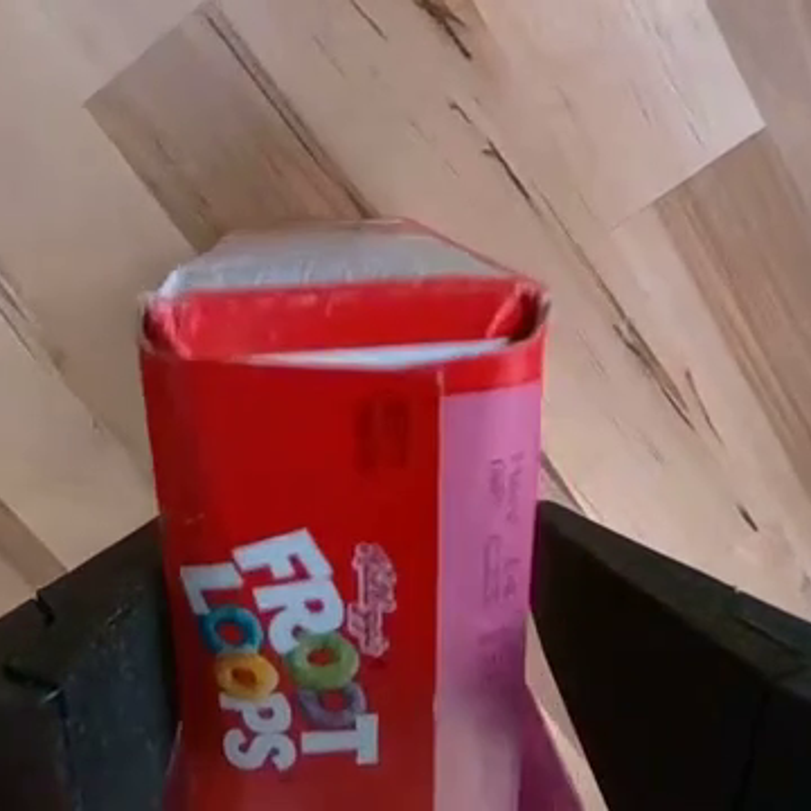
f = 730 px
Q: In this image, is the red cereal box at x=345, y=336 less than 8 centimetres from the tips of the fingers? Write 1 for yes and 0 for no.
A: 1
